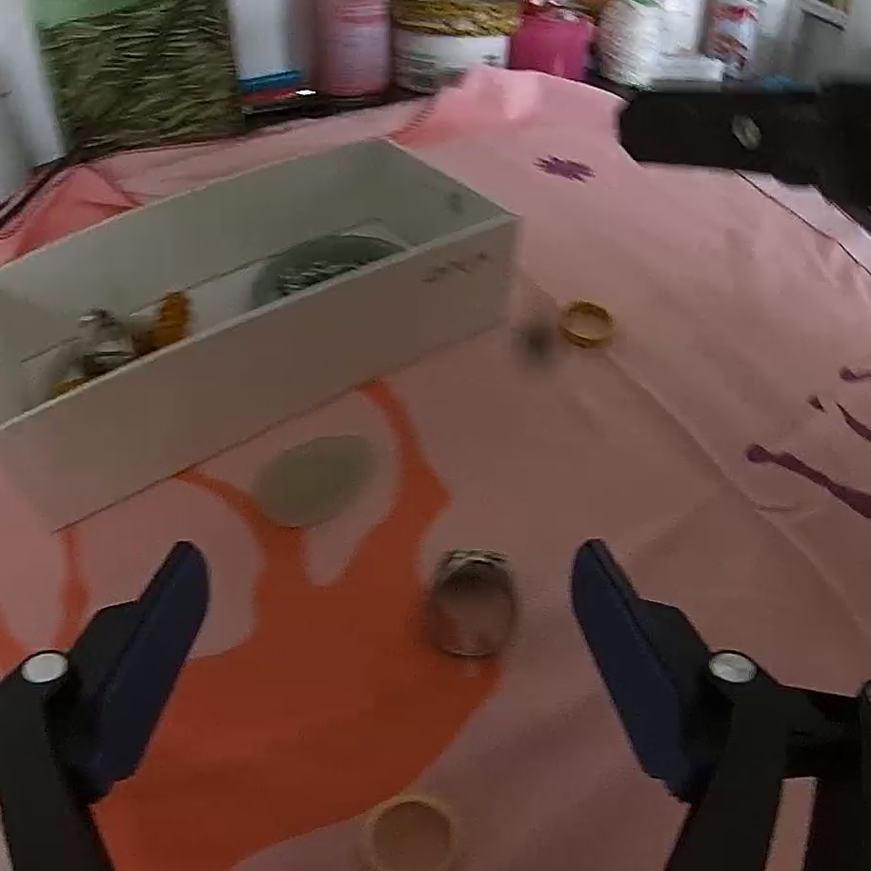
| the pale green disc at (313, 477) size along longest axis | 3.9 centimeters. |
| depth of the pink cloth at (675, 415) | 18.9 centimeters. |
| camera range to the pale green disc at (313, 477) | 17.6 centimeters. |
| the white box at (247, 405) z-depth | 17.7 centimeters. |
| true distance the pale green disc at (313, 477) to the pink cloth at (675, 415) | 12.5 centimeters. |
